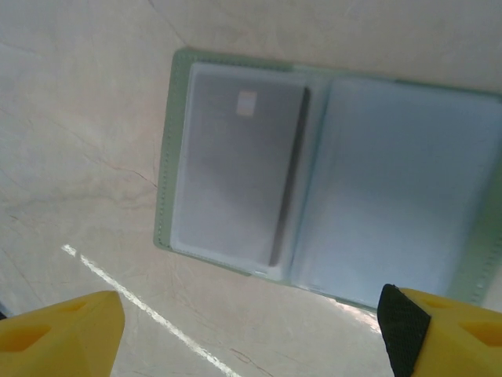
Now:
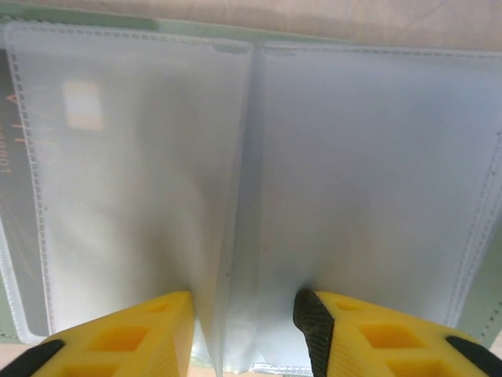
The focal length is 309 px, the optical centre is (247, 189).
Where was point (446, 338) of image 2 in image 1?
on the gripper
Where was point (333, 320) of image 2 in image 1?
on the gripper
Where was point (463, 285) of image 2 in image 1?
out of view
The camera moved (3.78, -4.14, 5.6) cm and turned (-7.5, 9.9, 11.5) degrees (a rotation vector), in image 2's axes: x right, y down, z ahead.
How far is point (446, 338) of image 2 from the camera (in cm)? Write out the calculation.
Match in image 1: it moves with the camera, so can't triangulate
Depth by eye ≈ 6.1 cm
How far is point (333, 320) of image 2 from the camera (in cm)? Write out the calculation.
Match in image 1: it moves with the camera, so can't triangulate
Depth by eye ≈ 7.0 cm
